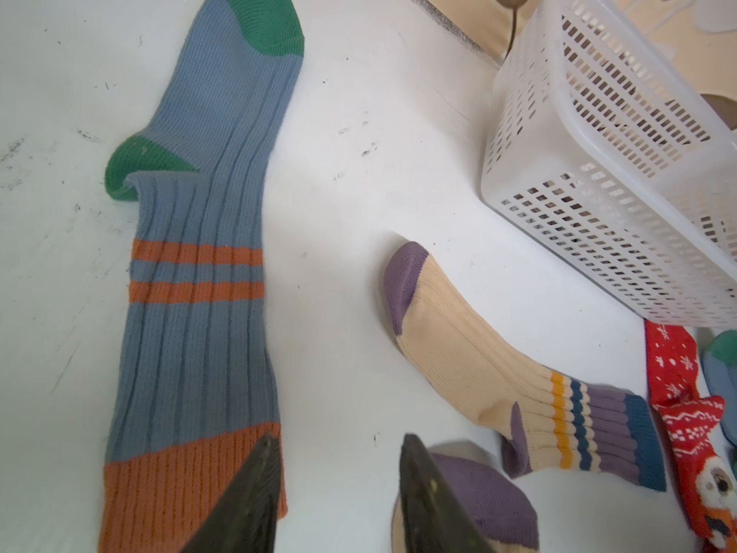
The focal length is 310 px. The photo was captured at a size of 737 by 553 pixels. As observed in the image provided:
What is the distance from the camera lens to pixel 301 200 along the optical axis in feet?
0.694

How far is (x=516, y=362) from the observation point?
26.2 centimetres

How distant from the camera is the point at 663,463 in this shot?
30.3cm

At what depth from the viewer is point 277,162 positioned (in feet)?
0.693

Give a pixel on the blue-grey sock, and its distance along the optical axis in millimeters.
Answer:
[195, 287], 156 millimeters

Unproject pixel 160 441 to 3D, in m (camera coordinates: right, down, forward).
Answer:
(-0.093, 0.069, 0.130)

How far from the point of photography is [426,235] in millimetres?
262

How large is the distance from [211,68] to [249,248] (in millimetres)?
119

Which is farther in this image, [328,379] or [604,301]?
[604,301]

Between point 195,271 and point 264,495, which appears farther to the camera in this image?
point 195,271

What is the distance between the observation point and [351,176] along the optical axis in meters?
0.240

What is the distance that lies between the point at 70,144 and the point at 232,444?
17.1cm

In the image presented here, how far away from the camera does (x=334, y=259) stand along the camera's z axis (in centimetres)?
21.0

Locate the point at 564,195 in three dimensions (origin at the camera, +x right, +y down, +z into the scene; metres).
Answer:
(0.151, -0.059, 0.257)

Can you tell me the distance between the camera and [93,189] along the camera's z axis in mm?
150

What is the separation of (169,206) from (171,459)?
0.112 metres

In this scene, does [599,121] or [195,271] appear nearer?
[195,271]

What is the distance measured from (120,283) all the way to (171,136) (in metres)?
0.086
